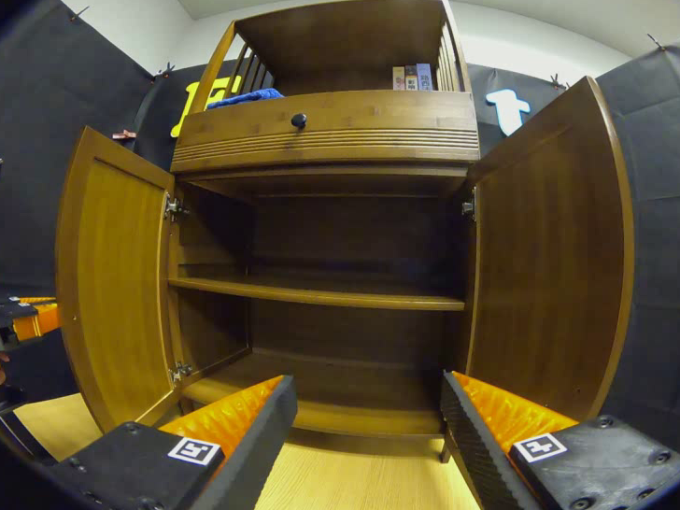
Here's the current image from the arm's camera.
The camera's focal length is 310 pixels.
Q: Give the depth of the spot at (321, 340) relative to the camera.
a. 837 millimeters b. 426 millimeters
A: a
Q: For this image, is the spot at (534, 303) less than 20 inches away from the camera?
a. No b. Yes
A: b
